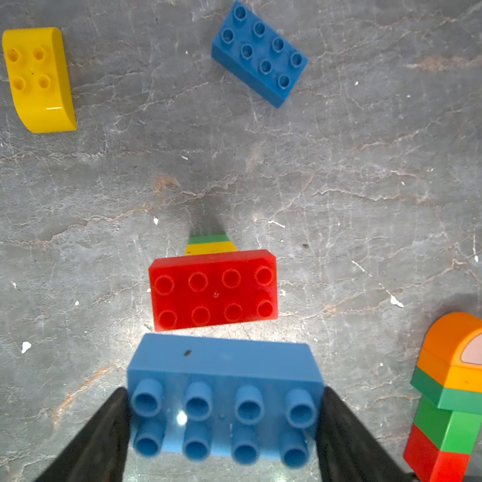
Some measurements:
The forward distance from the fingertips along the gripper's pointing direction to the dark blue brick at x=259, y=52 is 16.5 centimetres.
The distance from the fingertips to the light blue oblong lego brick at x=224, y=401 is 1.0 centimetres.
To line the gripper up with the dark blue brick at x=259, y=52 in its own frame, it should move 2.6 centimetres to the right and 11.6 centimetres up.
